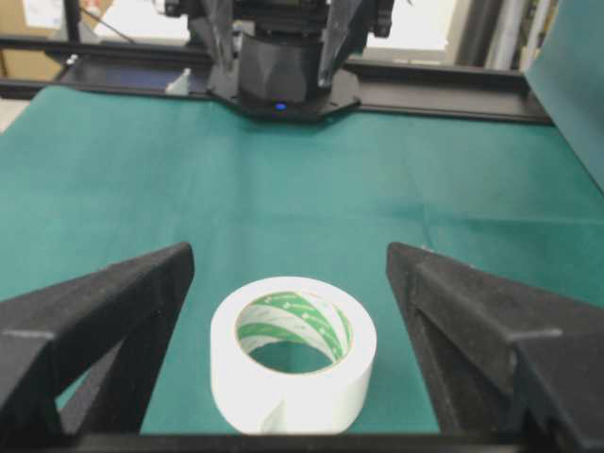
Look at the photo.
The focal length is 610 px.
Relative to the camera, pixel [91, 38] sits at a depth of 1.00 m.
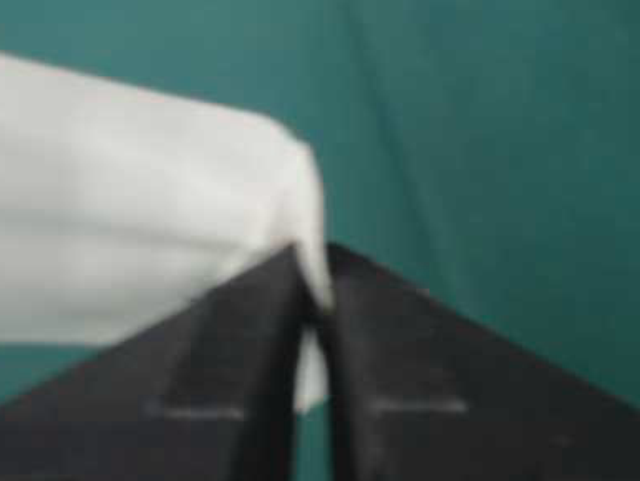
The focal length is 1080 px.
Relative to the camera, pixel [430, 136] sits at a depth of 0.34 m.
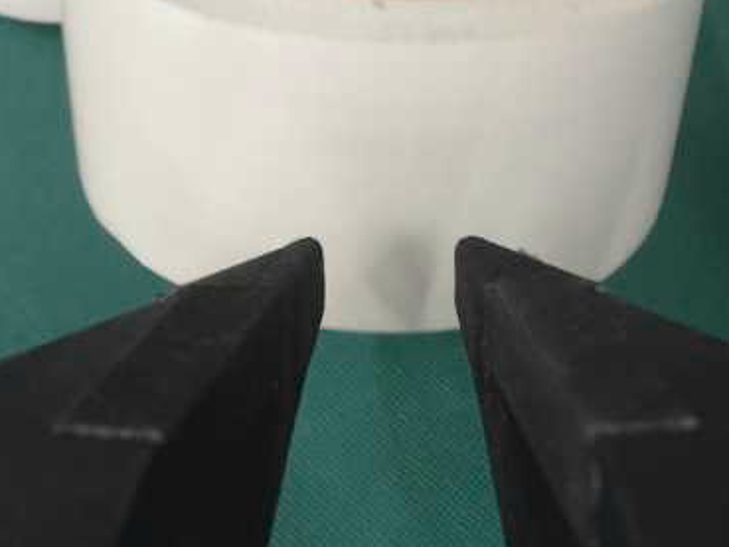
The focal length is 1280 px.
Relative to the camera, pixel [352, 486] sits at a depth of 0.28 m.
